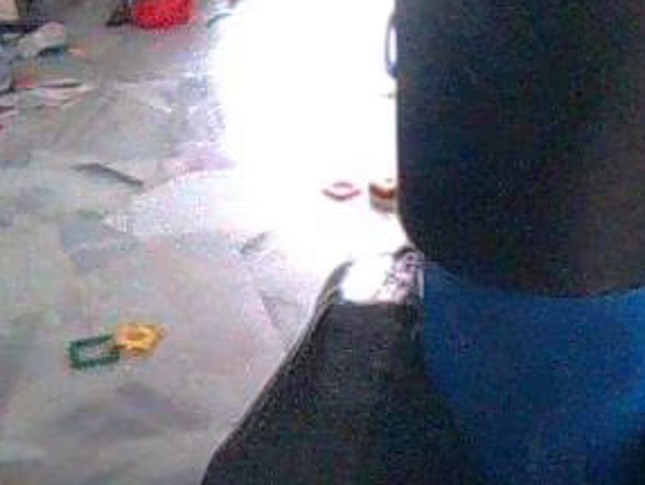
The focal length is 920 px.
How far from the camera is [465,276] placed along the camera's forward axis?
0.209 feet

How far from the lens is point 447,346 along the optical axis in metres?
0.068

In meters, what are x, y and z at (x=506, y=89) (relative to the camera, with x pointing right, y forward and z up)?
(0.012, 0.058, 0.010)

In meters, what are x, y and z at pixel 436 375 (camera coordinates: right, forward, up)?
(0.009, 0.070, -0.010)

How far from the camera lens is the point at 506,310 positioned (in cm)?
6.3

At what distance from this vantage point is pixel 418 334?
0.073m

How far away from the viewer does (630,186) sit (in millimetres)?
58

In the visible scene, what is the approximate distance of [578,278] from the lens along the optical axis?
0.196 feet

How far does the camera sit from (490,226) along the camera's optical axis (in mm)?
61

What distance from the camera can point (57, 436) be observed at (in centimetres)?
131.5

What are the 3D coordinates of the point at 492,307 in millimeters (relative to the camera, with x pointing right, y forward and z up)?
(12, 64, -5)

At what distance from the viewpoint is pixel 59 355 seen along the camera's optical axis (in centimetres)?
148.2
